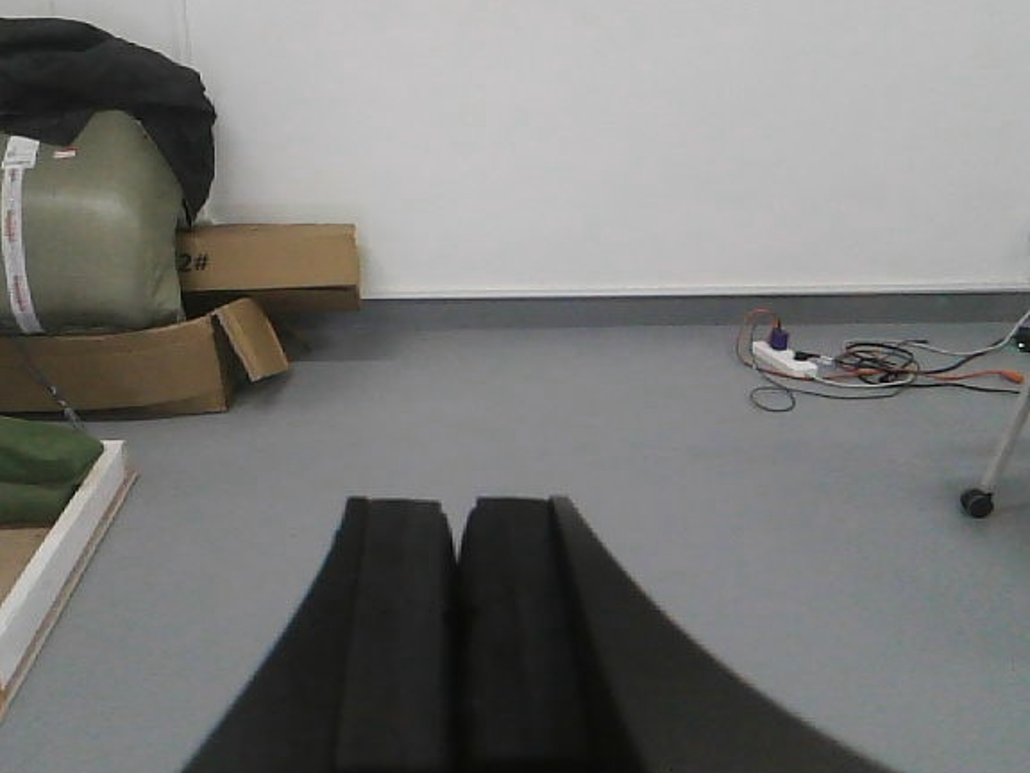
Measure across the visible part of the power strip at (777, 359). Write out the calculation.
True size ≈ 17.3 cm
Endpoints: (753, 352), (816, 371)
Size in the image = √((816 - 753)² + (371 - 352)²) = 66 px
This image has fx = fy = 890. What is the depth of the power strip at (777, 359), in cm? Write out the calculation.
Distance = focal length × true size / size in the image = 890 × 17.3 / 66 = 233.3 cm
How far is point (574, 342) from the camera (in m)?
2.649
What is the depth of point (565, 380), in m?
2.402
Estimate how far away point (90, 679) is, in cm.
136.2
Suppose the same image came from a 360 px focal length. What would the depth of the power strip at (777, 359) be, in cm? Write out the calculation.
Distance = focal length × true size / size in the image = 360 × 17.3 / 66 = 94.4 cm
